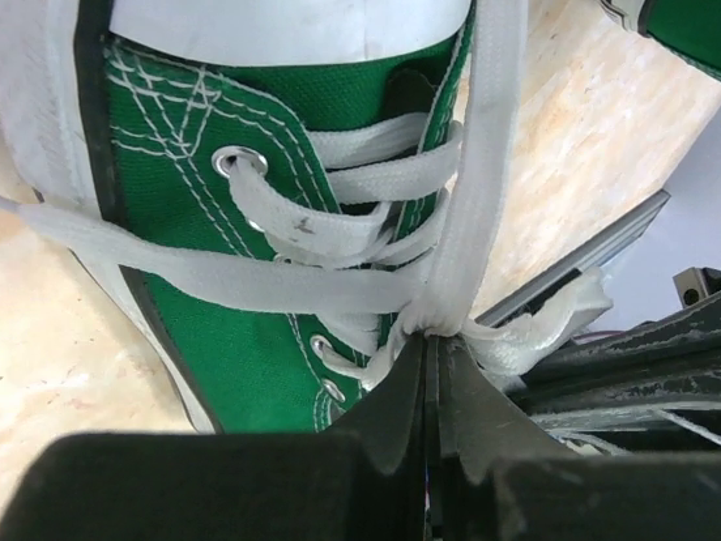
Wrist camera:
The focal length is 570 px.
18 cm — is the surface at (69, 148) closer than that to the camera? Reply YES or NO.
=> YES
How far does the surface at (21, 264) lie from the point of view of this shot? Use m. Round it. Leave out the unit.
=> 0.14
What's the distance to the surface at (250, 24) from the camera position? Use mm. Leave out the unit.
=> 84
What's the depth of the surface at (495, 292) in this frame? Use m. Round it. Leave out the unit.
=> 0.45
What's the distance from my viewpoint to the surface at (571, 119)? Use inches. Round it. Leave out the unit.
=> 12
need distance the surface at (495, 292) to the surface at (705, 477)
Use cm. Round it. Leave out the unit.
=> 43
